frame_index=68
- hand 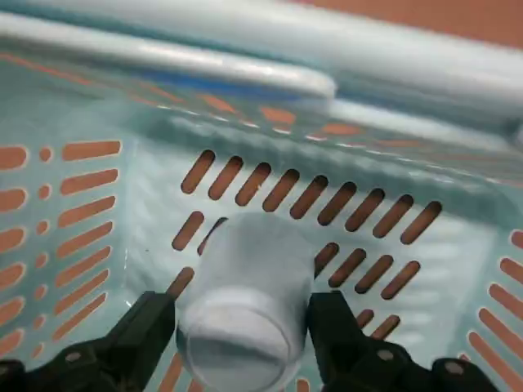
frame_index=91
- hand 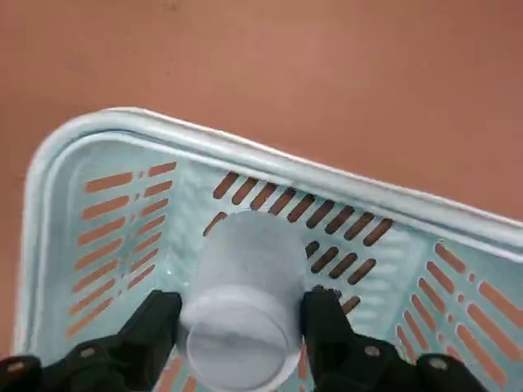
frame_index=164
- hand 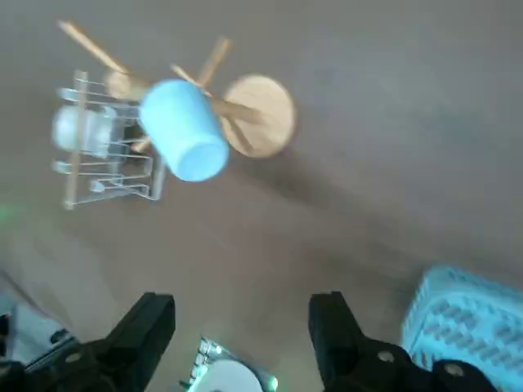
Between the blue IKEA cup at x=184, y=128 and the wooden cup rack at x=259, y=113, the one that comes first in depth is the blue IKEA cup.
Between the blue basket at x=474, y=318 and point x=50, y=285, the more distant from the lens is point x=50, y=285.
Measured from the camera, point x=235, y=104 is 50.3 centimetres away.
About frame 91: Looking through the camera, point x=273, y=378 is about 12.3 centimetres away.
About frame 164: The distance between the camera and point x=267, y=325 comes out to 67.5 centimetres.
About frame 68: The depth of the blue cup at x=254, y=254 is 14.0 centimetres.
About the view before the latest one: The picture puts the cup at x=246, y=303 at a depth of 11.5 centimetres.
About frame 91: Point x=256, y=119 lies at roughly 27.9 centimetres from the camera.
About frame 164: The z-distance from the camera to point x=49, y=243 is 89.3 centimetres.
